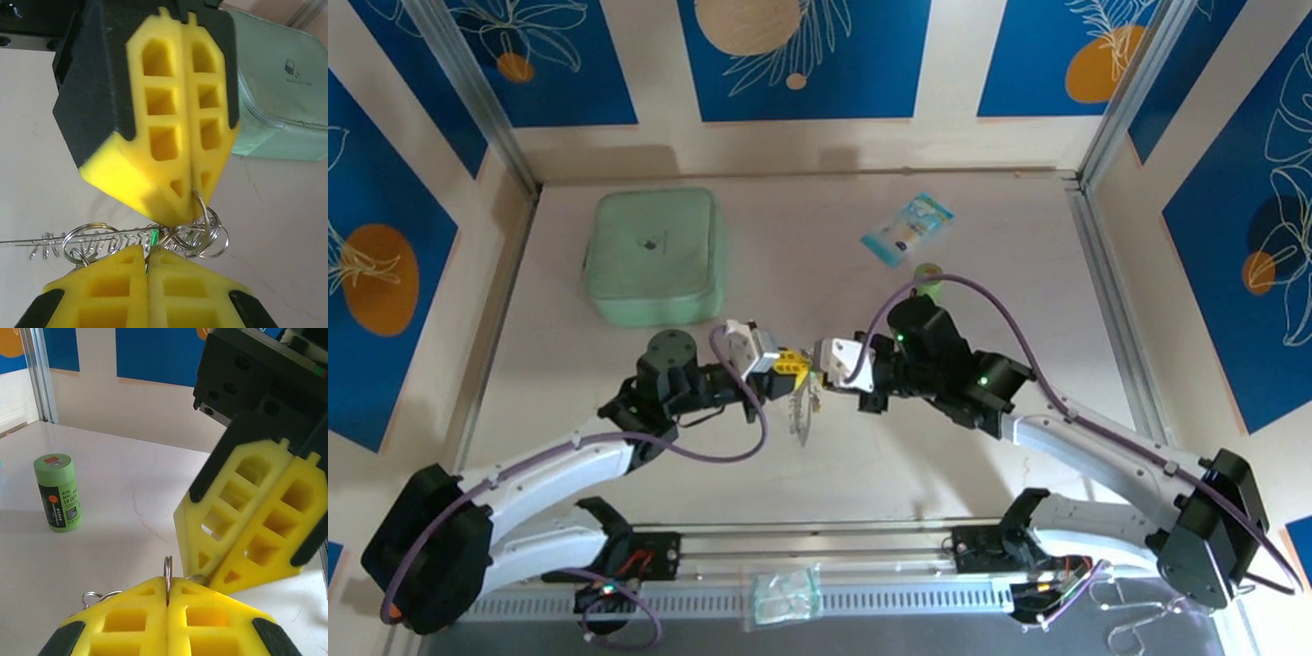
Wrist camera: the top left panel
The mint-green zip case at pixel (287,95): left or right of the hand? right
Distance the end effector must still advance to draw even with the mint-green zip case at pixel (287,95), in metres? 0.319 metres
